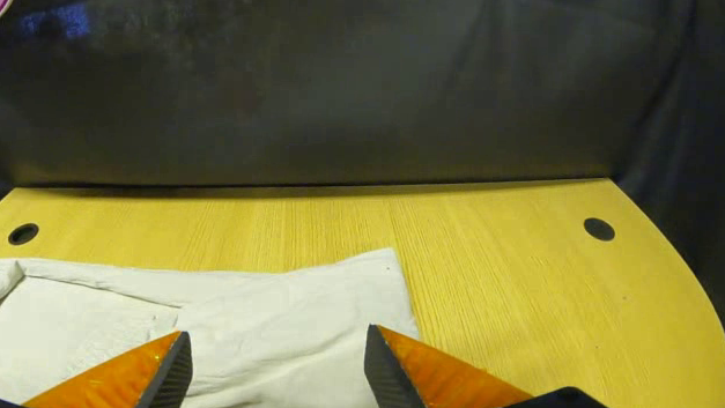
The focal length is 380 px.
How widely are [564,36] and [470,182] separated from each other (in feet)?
1.00

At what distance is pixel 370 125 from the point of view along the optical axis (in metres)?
0.49

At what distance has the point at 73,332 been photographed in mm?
319

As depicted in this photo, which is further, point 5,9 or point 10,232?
point 10,232

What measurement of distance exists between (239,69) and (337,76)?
0.12 m

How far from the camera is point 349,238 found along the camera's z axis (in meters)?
0.48

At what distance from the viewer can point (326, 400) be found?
239mm

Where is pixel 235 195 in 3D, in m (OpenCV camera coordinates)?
(-0.197, -0.013, 0.549)

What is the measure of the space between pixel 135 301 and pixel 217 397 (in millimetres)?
231

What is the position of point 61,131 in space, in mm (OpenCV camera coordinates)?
(-436, -120, 401)

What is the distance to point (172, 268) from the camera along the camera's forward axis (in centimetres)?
41.4

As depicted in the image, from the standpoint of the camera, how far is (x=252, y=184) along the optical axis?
1.789 ft

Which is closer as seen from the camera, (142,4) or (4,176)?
(142,4)

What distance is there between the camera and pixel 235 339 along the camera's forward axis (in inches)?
10.72

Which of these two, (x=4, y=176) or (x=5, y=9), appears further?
(x=4, y=176)

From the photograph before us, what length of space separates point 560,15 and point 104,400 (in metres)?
0.61

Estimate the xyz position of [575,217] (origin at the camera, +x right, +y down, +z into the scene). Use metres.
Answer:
(0.344, 0.030, 0.520)

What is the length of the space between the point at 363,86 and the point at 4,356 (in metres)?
0.61

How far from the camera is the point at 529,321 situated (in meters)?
0.36

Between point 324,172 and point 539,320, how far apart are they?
1.212 ft

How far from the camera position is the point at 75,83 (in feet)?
1.16
